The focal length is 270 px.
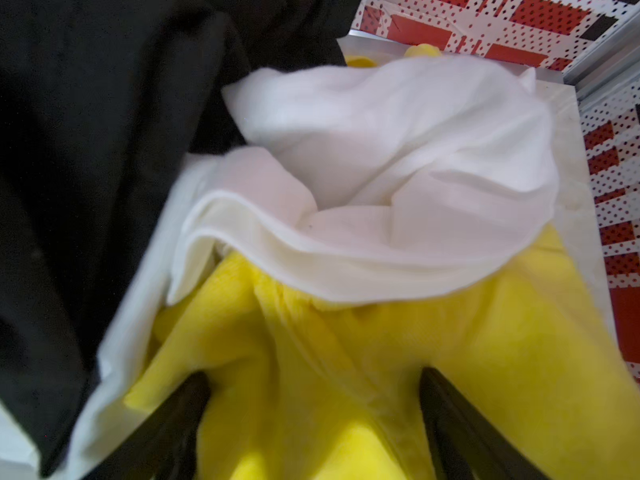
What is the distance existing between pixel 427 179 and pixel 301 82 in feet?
0.17

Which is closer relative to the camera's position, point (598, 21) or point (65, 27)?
point (65, 27)

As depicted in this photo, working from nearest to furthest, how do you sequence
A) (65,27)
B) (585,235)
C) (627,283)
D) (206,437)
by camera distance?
1. (65,27)
2. (206,437)
3. (585,235)
4. (627,283)

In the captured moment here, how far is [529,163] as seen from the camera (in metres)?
0.09

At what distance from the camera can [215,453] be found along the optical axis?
0.253 ft

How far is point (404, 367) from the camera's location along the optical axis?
0.09 m

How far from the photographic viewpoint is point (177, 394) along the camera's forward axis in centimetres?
7.3

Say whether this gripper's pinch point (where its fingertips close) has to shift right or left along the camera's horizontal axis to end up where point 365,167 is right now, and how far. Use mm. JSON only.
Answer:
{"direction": "right", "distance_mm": 17}

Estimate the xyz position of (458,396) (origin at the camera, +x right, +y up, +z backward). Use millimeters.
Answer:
(39, -41, -77)

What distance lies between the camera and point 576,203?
0.850 ft

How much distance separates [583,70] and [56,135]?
0.46m

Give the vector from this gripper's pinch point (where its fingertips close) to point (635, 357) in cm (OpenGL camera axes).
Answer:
(30.5, -5.7, -16.8)

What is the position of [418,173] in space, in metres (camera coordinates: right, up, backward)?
(0.033, 0.021, -0.090)

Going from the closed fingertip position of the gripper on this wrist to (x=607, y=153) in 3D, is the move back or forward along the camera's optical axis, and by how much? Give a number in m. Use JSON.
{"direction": "forward", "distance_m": 0.207}

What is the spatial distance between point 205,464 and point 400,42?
379mm

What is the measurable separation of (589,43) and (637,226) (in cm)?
18.7

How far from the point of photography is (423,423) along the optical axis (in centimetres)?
8.8

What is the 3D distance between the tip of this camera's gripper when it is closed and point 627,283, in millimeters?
360

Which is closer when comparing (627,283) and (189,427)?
(189,427)

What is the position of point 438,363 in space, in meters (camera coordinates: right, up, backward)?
(0.039, -0.038, -0.090)

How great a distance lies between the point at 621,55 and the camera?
27.6 cm

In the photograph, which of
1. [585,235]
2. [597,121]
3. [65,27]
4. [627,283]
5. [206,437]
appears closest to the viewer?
[65,27]

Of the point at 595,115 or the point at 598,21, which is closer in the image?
the point at 598,21

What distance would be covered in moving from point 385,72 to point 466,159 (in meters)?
0.04

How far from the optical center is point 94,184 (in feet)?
0.21

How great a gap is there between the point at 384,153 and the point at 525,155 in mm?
46

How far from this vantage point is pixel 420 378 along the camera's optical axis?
8.8cm
